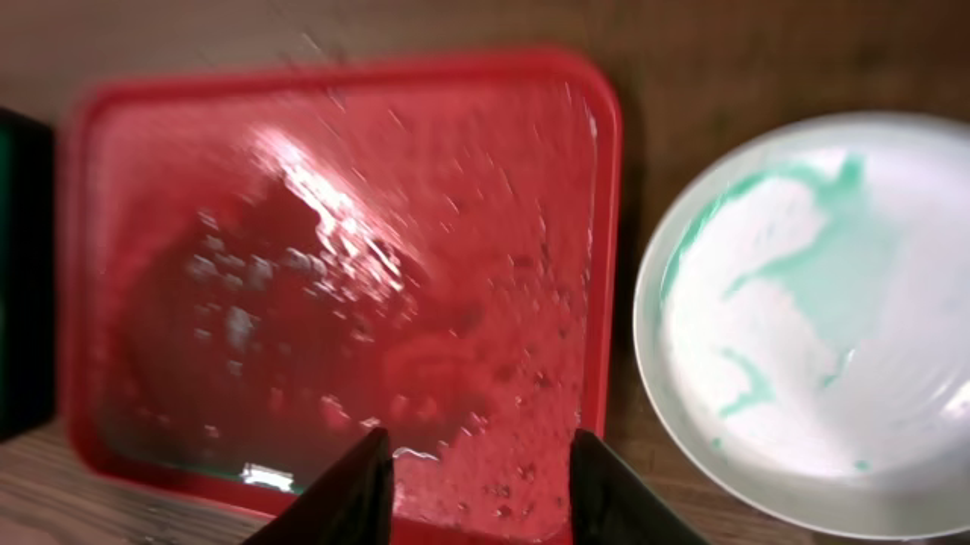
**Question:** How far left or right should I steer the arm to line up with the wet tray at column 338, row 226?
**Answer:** 0.094 metres left

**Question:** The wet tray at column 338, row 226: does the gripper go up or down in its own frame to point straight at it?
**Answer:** down

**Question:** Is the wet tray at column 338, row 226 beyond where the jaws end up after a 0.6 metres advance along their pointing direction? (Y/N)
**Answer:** N

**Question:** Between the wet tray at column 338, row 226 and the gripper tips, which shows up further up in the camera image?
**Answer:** the wet tray at column 338, row 226

